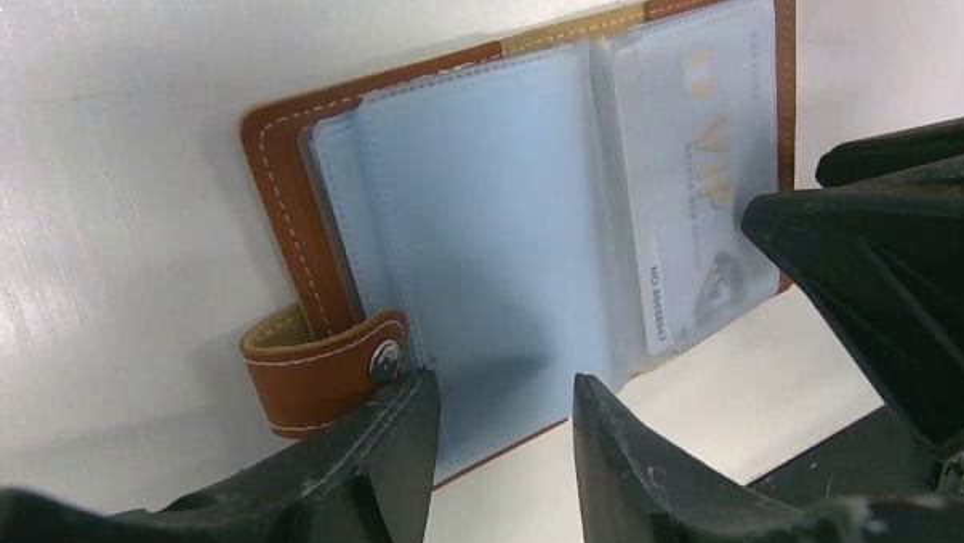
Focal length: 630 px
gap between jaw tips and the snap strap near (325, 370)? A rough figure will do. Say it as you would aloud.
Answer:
five centimetres
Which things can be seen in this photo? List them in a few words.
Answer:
Open brown card holder, clear sleeves, VIP card, black gripper parts, pale surface
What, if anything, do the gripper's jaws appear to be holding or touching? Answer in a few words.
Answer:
Apparently nothing held; contact is unclear
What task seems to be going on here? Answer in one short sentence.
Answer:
A gripper seems to be handling an open card holder, perhaps to turn its sleeves or close it.
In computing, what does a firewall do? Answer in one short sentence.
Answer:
It monitors network traffic and blocks connections that break its security rules.
